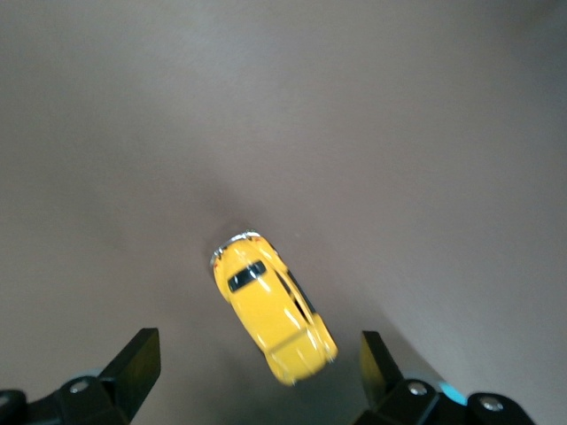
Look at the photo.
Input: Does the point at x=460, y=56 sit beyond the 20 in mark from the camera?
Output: No.
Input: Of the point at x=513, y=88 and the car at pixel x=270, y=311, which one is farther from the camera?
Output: Comparing the car at pixel x=270, y=311 with the point at x=513, y=88, the object at greater depth is the point at x=513, y=88.
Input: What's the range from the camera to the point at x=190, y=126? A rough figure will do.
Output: The distance from the camera to the point at x=190, y=126 comes out to 10 in.
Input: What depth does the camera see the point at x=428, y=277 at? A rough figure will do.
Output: In camera coordinates, the point at x=428, y=277 has a depth of 10 in.
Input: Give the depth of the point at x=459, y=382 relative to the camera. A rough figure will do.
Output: The camera is separated from the point at x=459, y=382 by 10 in.
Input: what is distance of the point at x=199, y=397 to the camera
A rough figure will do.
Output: The distance from the camera to the point at x=199, y=397 comes out to 10 in.
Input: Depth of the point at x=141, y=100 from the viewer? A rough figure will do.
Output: The distance from the camera to the point at x=141, y=100 is 9 in.
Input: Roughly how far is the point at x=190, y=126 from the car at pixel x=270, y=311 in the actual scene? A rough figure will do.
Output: The point at x=190, y=126 and the car at pixel x=270, y=311 are 5 in apart.
